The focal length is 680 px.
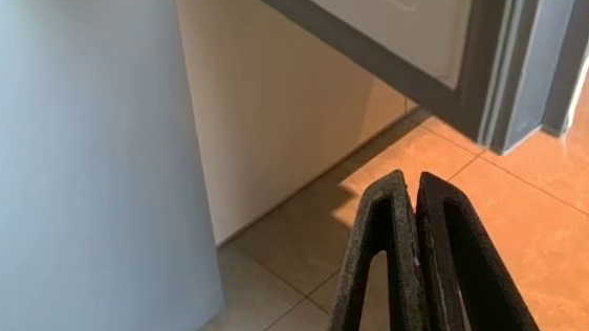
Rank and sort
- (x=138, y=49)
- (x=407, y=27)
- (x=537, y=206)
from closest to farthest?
(x=407, y=27), (x=138, y=49), (x=537, y=206)

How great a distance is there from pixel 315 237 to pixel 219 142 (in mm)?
339

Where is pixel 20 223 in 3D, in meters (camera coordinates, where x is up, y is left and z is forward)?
(-0.071, 0.323, 0.829)

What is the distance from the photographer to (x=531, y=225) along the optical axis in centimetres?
134.7

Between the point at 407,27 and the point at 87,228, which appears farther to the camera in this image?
the point at 87,228

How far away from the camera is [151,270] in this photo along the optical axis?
3.363 feet

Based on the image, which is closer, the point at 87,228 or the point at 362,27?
the point at 362,27

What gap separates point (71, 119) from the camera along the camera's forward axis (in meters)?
0.818

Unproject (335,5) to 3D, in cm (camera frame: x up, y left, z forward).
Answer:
(11.1, -2.9, 48.0)

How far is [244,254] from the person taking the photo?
132.3 cm

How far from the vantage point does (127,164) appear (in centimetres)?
90.4

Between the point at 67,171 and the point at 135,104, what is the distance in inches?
4.59

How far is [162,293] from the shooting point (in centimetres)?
106.6

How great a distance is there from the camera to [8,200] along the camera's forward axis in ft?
2.636

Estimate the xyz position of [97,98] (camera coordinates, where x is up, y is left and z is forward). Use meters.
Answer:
(0.077, 0.231, 0.831)

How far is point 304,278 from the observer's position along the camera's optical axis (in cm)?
127.6

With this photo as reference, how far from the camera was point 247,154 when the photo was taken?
3.847 ft

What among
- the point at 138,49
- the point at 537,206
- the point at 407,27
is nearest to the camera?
the point at 407,27

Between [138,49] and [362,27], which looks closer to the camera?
[362,27]

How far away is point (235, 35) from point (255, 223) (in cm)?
46.3

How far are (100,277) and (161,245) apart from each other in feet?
0.339

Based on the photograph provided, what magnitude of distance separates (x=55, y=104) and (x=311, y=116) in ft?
1.801

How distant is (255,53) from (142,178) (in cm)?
27.9
